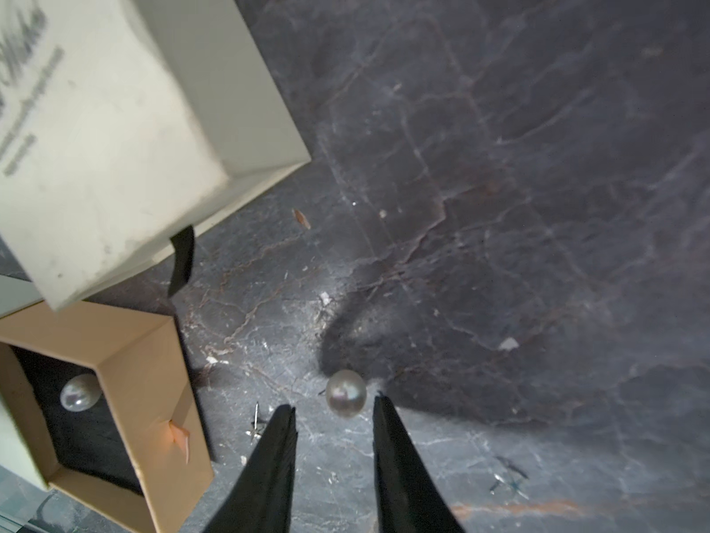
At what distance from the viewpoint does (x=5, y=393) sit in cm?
12.2

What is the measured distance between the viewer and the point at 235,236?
0.10 metres

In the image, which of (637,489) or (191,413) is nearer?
(637,489)

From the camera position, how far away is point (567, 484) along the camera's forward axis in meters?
0.10

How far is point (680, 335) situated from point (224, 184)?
102 millimetres

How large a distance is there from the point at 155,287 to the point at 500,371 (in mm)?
129

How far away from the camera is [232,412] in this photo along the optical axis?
133 millimetres

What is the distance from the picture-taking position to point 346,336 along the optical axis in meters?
0.10

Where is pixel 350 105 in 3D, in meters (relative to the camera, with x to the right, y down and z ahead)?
(-0.002, -0.038, 0.074)

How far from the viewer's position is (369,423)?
11.0 centimetres

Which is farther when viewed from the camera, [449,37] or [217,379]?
[217,379]

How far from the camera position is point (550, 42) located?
60 mm

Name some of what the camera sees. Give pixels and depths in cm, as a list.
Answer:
- open drawer (141, 351): 10.4 cm

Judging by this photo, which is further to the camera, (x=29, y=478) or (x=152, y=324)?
(x=29, y=478)

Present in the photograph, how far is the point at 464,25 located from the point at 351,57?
0.97 inches

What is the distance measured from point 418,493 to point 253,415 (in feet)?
0.29

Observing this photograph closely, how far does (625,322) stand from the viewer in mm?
76

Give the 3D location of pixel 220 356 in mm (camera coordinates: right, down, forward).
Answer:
(-57, 35, 121)
